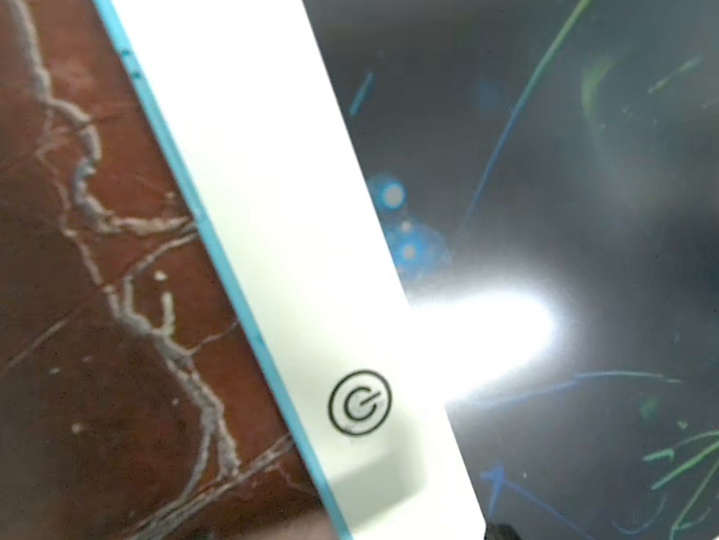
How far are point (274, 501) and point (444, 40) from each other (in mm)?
89

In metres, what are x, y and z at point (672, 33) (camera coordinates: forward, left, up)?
(0.105, -0.062, 0.044)

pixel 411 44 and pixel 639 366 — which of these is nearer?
pixel 411 44

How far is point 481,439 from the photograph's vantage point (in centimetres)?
11.7

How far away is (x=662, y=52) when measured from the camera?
0.347 feet

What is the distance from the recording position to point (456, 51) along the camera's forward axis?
9.4 cm

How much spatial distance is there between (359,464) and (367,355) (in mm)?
22

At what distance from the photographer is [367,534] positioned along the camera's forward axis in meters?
0.12

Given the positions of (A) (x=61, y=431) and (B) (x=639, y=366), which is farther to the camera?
(B) (x=639, y=366)

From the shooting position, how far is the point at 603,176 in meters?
0.11

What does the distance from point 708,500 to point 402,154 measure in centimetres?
11.9

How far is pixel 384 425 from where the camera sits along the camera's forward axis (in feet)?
0.36

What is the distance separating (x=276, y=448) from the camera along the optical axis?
4.22 inches

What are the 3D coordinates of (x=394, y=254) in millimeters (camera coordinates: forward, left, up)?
(101, -6, 3)

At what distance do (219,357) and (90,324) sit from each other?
23 millimetres

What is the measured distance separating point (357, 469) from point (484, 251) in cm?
4.8

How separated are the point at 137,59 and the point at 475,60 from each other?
58mm

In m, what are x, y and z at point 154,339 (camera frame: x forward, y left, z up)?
(0.096, 0.037, -0.011)

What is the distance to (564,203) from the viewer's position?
0.354 feet

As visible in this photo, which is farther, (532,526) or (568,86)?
(532,526)

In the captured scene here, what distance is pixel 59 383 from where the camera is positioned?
9.3 centimetres
